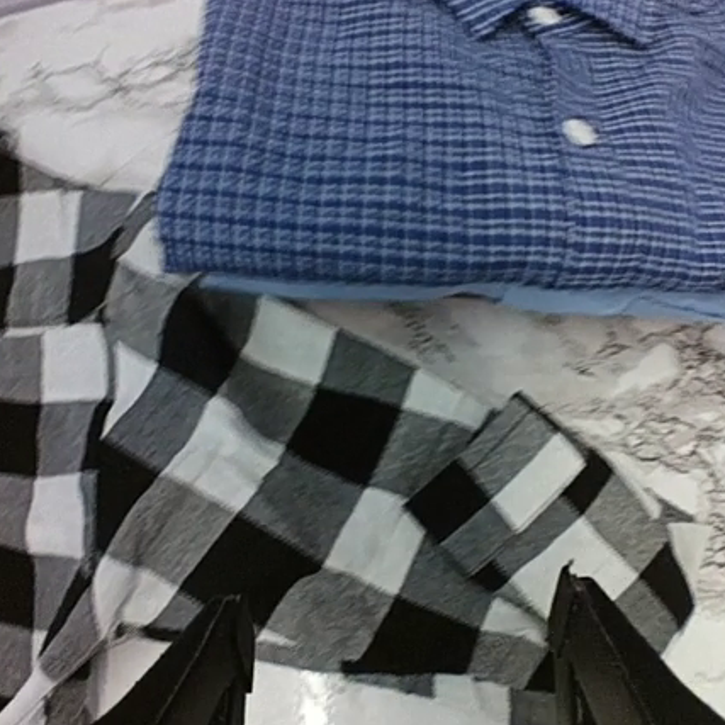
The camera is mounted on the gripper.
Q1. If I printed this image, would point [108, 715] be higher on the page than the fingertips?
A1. No.

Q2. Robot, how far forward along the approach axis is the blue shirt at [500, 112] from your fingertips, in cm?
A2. 16.3 cm.

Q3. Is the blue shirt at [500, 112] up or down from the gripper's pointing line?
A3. Up.

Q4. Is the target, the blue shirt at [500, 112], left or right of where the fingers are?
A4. Right.

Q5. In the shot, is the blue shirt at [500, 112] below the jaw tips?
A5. No.

